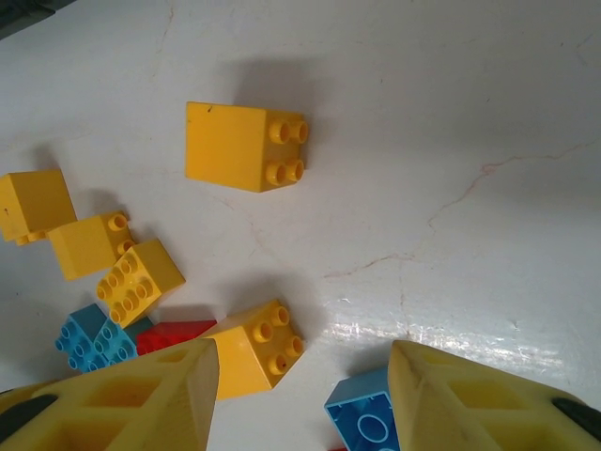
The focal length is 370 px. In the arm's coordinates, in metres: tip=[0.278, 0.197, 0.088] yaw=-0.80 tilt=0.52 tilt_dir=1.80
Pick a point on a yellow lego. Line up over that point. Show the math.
Yellow lego: pixel (258, 349)
Where the gripper would land: (380, 270)
Error right in the image ≈ -0.045 m
Error up in the image ≈ -0.035 m
Image right, in the arm's axes = (cos(yaw), sin(yaw)) = (cos(-0.80), sin(-0.80)) = (0.697, -0.717)
Image up, in the arm's axes = (-sin(yaw), cos(yaw)) = (0.717, 0.697)
Move = error right × image right + error up × image up = -0.045 × (0.697, -0.717) + (-0.035) × (0.717, 0.697) = (-0.056, 0.008) m
Target = tip + move = (0.278, 0.197) + (-0.056, 0.008) = (0.222, 0.205) m
Length of the move = √((-0.056)² + 0.008²) = 0.057 m
Lined up already (within 0.02 m)? 0.057 ≥ 0.02, so no
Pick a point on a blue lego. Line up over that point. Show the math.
Blue lego: pixel (366, 417)
Where the gripper would land: (380, 270)
Error right in the image ≈ 0.002 m
Error up in the image ≈ -0.059 m
Image right, in the arm's axes = (cos(yaw), sin(yaw)) = (cos(-0.80), sin(-0.80)) = (0.697, -0.717)
Image up, in the arm's axes = (-sin(yaw), cos(yaw)) = (0.717, 0.697)
Move = error right × image right + error up × image up = 0.002 × (0.697, -0.717) + (-0.059) × (0.717, 0.697) = (-0.041, -0.043) m
Target = tip + move = (0.278, 0.197) + (-0.041, -0.043) = (0.237, 0.154) m
Length of the move = √((-0.041)² + (-0.043)²) = 0.059 m
Lined up already (within 0.02 m)? 0.059 ≥ 0.02, so no
